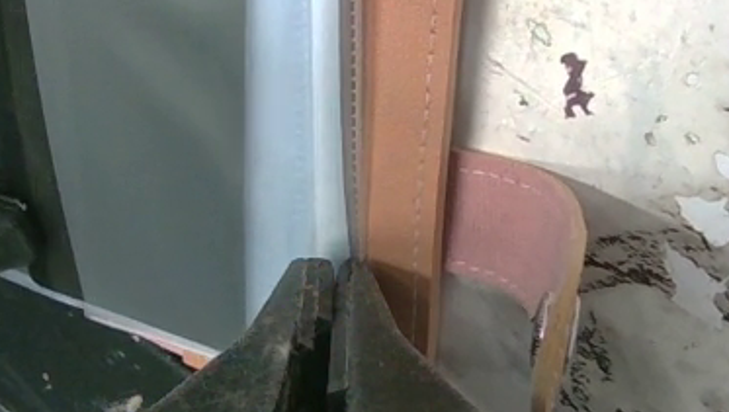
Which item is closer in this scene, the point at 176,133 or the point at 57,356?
the point at 176,133

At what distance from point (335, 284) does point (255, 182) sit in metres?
0.028

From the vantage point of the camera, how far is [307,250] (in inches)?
5.89

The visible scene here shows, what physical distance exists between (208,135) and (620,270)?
0.238ft

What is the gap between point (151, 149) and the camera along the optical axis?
0.156 meters

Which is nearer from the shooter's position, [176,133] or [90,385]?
[176,133]

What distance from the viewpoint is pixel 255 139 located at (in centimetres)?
14.5

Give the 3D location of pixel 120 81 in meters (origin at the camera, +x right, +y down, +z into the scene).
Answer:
(-0.044, -0.023, 0.152)

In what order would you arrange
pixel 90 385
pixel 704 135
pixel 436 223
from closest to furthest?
pixel 704 135
pixel 436 223
pixel 90 385

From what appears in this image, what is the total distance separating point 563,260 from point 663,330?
0.059ft

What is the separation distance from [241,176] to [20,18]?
5.4cm

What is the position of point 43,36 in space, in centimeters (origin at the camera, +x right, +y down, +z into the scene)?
(-6.0, -3.2, 15.8)

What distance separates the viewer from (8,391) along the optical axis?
24.1 centimetres

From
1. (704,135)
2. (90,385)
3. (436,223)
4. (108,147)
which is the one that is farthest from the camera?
(90,385)

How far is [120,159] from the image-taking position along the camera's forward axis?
0.160 metres

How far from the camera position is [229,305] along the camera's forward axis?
0.538ft

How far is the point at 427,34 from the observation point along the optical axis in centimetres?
12.5

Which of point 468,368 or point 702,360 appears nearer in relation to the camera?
point 702,360

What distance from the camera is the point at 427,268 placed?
13.9 centimetres

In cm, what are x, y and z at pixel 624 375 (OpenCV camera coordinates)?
(4.0, 2.6, 13.2)

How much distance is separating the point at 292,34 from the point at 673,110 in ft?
0.191

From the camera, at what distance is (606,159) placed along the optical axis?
0.122m

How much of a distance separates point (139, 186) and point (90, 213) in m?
0.016
